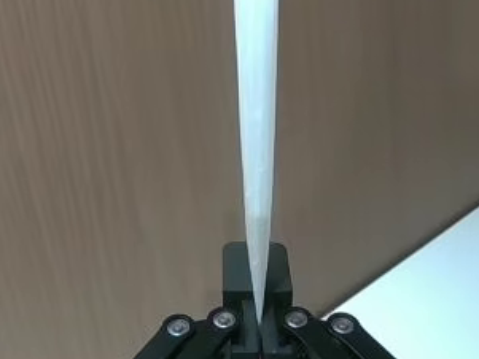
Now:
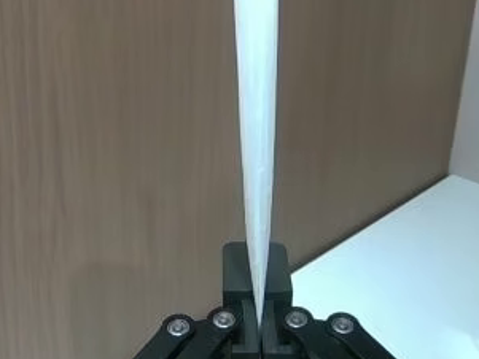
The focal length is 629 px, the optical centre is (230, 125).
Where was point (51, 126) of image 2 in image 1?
[120, 162]
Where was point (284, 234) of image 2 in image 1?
[363, 240]
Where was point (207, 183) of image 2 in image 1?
[277, 198]
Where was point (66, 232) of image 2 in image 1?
[145, 258]
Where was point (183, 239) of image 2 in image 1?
hidden
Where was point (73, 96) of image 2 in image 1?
[137, 132]
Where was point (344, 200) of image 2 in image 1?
[423, 201]
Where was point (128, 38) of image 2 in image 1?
[180, 73]
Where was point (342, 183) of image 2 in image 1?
[419, 184]
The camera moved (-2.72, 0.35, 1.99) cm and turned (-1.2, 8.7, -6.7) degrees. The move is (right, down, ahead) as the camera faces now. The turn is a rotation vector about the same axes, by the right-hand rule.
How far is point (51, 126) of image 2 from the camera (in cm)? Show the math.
Match in image 1: (120, 162)
Lens distortion: small
With the camera's turn undone = (120, 162) rotated by (1.2, -8.7, 6.7) degrees = (15, 131)
Shift in x = 15 - 51 = -36 px
Pixels from centre = 15 - 230 = -215 px
Depth = (focal length * move right - pixels from centre * move ahead) / shift = (629 * (-2.72) - (-215) * 1.99) / (-36) = (-1710.88 - (-427.85)) / (-36) = -1283.03 / (-36) = 35.6 cm
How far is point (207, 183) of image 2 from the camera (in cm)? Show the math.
Match in image 1: (277, 198)
Lens distortion: small
With the camera's turn undone = (277, 198) rotated by (1.2, -8.7, 6.7) degrees = (173, 184)
Shift in x = 173 - 207 = -34 px
Pixels from centre = 173 - 230 = -57 px
Depth = (focal length * move right - pixels from centre * move ahead) / shift = (629 * (-2.72) - (-57) * 1.99) / (-34) = (-1710.88 - (-113.43)) / (-34) = -1597.45 / (-34) = 47.0 cm
